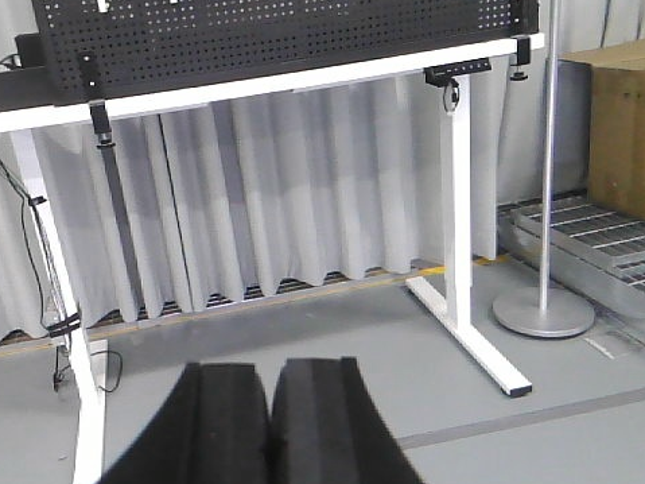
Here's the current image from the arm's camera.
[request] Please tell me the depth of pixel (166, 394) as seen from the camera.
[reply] 1.78 meters
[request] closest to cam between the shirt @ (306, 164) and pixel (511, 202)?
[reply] shirt not visible
